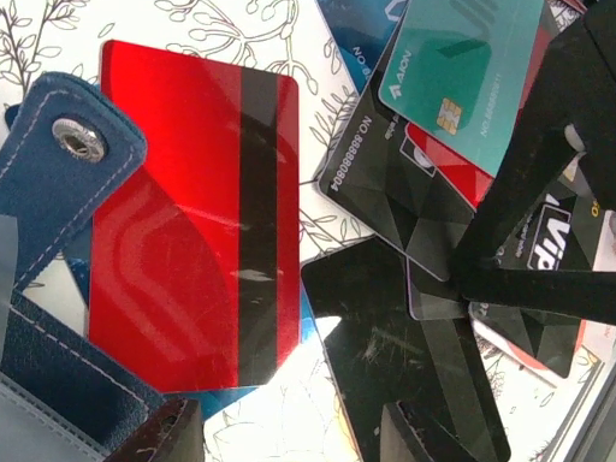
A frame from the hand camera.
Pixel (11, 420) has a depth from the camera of 9 centimetres.
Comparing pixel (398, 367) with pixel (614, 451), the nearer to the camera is pixel (398, 367).
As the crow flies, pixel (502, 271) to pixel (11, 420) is 12 centimetres.
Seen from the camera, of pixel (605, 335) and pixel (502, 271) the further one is pixel (605, 335).
